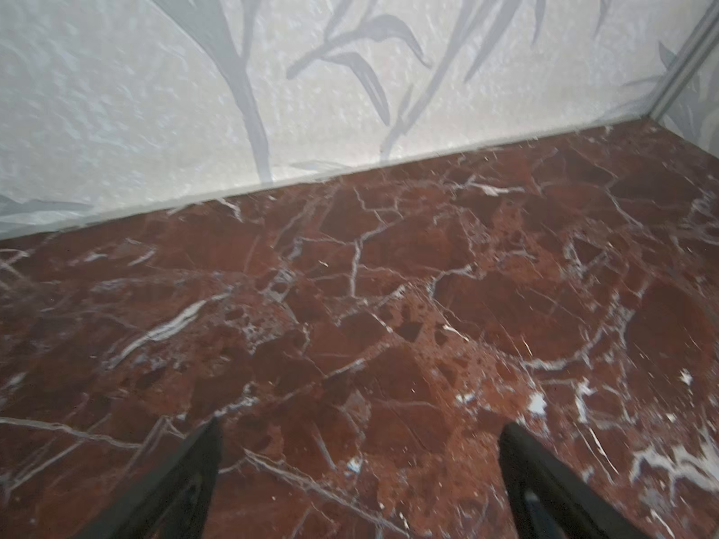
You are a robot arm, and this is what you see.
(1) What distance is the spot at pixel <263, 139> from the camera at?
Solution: Its depth is about 17.6 inches.
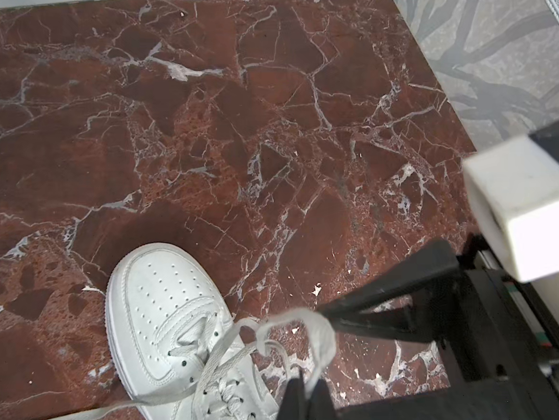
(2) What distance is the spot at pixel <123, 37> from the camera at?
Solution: Its depth is about 15.3 inches.
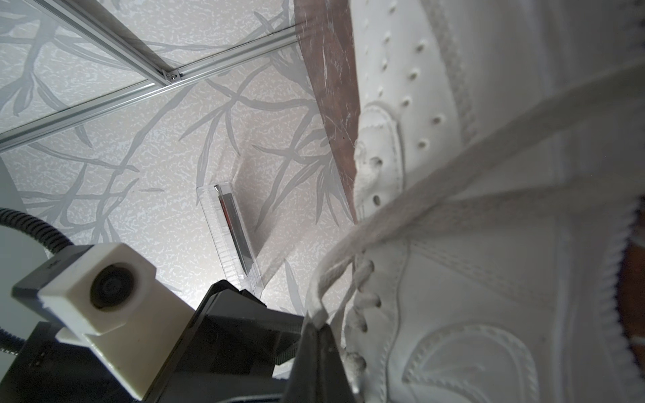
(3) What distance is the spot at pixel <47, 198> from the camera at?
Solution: Its depth is about 27.7 inches.
